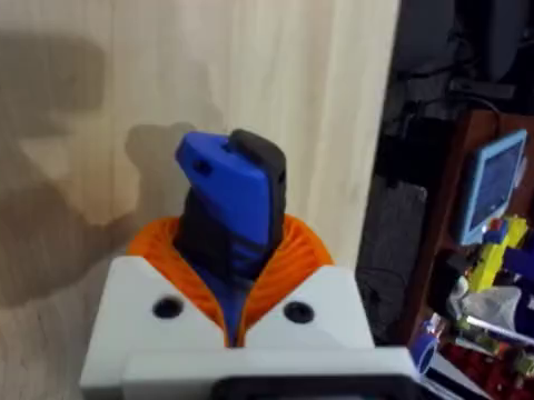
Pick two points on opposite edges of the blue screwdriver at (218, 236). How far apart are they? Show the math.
True span ≈ 4.4 cm
Edge pixels: (175, 236), (282, 238)
Apparent span = √((282 − 175)² + (238 − 236)²) = 107 px
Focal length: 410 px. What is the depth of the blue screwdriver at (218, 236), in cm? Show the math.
Distance = focal length × true span / apparent span = 410 × 4.4 / 107 = 16.9 cm
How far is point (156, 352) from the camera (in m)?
0.10
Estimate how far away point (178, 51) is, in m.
0.19
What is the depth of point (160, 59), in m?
0.19
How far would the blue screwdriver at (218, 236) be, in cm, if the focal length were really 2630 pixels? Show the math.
Distance = focal length × true span / apparent span = 2630 × 4.4 / 107 = 108.1 cm
